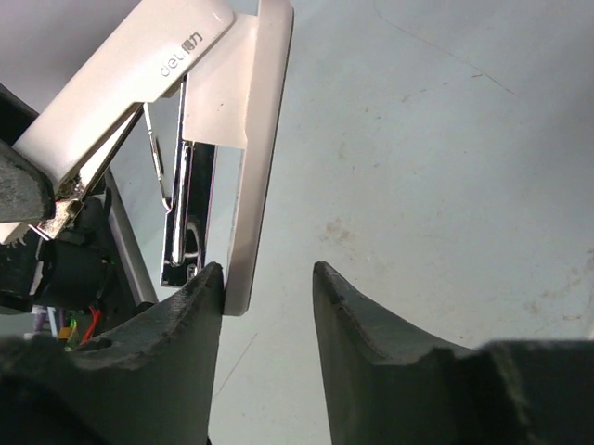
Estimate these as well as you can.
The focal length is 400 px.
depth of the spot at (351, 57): 33.3 centimeters
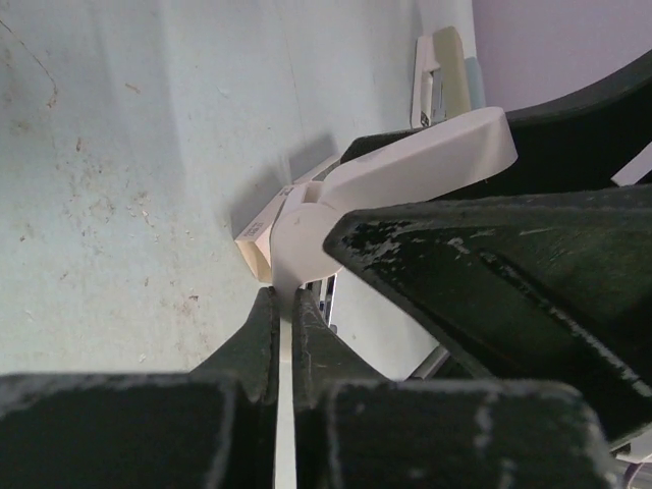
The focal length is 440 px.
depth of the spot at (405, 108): 42.0 centimeters
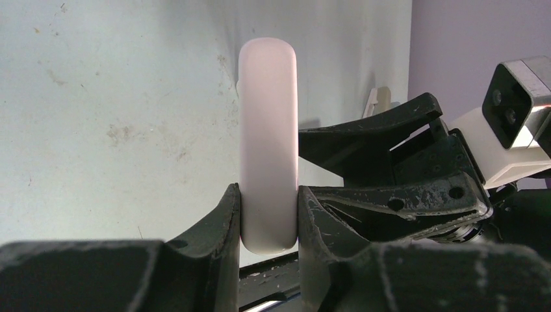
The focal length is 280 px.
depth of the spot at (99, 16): 24.8 centimeters
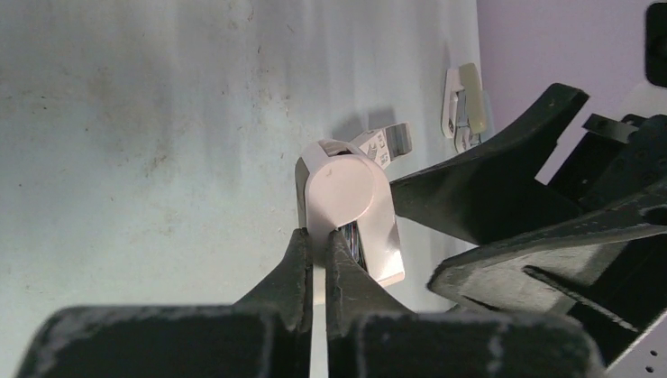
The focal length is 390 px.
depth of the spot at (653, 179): 16.2 centimeters
